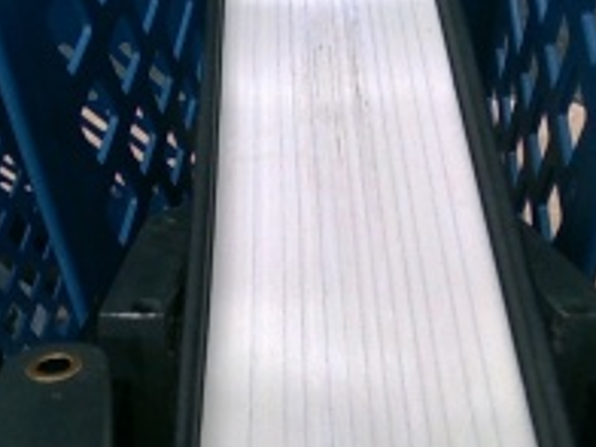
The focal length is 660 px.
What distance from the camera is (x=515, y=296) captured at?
76 millimetres

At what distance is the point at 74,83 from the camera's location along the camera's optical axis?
106 millimetres

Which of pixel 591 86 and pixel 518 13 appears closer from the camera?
pixel 591 86

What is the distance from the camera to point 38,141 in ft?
0.31

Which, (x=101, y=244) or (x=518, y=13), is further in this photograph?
(x=518, y=13)

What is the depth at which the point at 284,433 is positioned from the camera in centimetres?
7.0

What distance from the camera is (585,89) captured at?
0.333 feet

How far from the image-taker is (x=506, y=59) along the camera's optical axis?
0.17 meters

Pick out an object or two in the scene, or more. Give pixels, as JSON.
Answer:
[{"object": "black-covered book", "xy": [360, 153]}]

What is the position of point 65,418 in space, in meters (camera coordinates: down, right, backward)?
(0.018, -0.022, -0.062)

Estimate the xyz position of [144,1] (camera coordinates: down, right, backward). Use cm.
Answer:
(-4.5, -3.1, -13.3)

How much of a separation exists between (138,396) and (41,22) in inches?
2.21

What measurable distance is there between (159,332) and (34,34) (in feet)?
0.16

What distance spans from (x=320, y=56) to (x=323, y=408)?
5.5cm

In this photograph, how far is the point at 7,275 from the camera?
0.24m

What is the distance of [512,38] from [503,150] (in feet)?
0.09

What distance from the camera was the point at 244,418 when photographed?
2.79 inches
